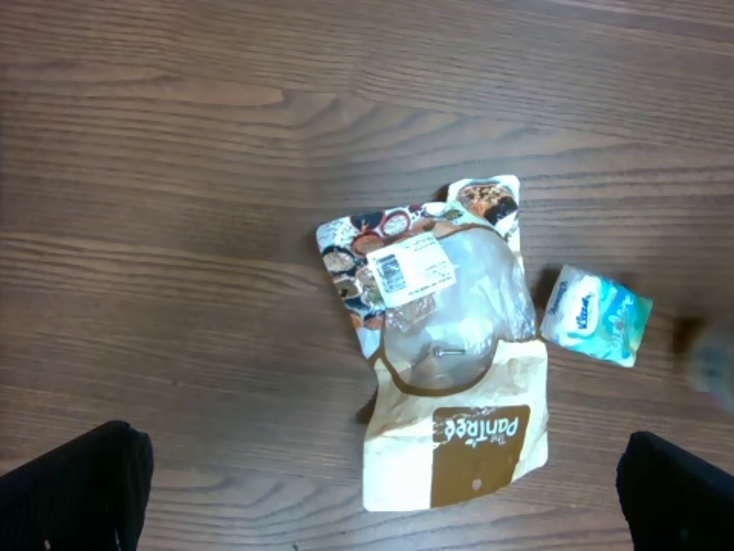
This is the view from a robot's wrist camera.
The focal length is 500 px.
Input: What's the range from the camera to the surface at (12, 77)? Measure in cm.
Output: 35.4
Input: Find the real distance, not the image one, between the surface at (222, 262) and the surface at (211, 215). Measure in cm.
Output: 3.5
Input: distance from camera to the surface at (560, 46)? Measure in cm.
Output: 35.8
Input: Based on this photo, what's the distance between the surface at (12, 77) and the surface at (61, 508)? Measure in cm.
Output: 38.7
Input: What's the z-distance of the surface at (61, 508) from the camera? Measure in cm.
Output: 7.5
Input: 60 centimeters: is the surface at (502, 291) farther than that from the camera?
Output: no
